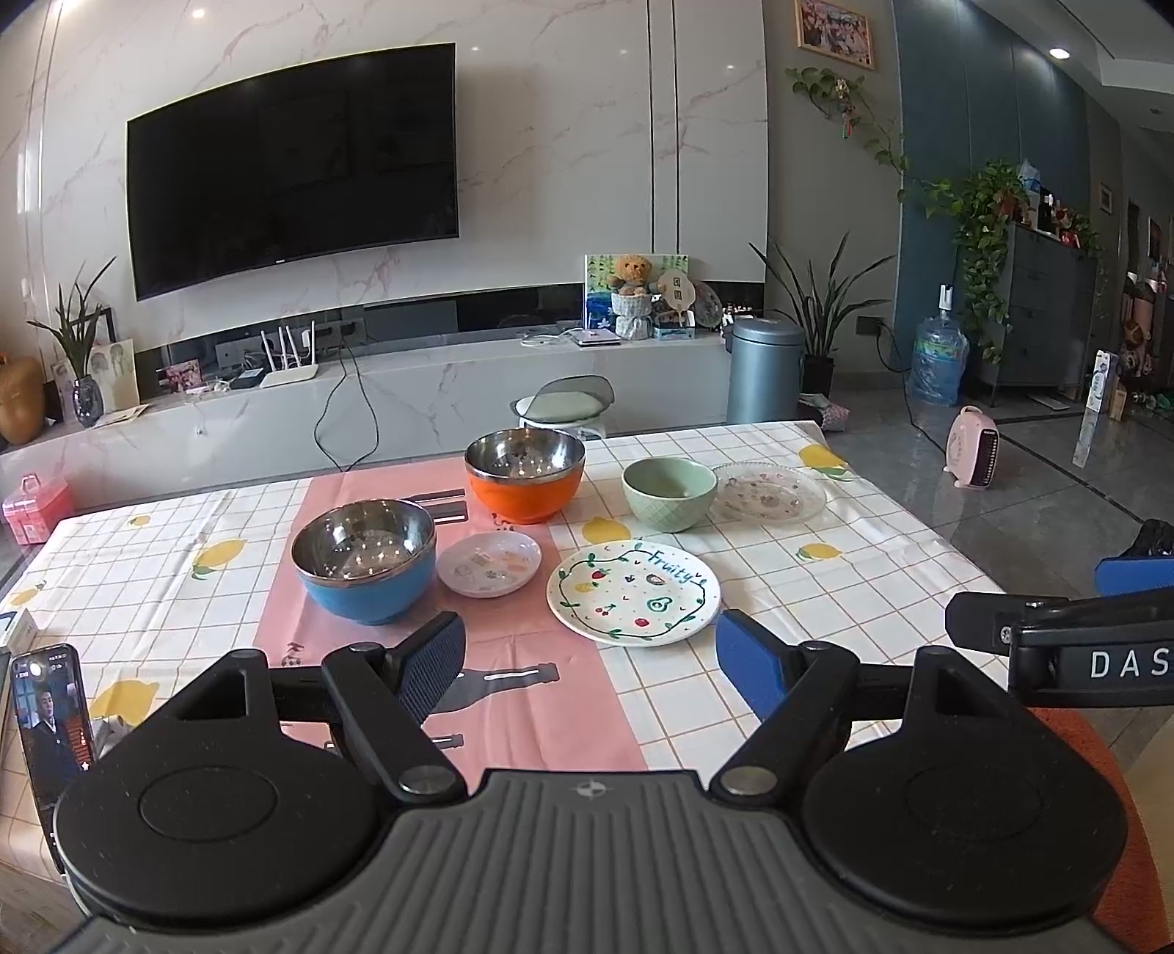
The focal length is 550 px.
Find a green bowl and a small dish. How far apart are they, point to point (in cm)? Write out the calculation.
Green bowl: at (658, 505), depth ≈ 49.3 cm
Small dish: at (491, 564), depth ≈ 48.7 cm
Offset across the image ≈ 16.1 cm
Depth offset = 49.3 − 48.7 = 0.6 cm
Total distance = √(offset across the image² + depth offset²) = √(16.1² + 0.6²) = 16.1 cm
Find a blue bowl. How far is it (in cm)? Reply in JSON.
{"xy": [373, 555], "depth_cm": 43.8}
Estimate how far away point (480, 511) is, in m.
0.576
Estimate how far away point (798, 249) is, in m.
1.886
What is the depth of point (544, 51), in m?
1.377
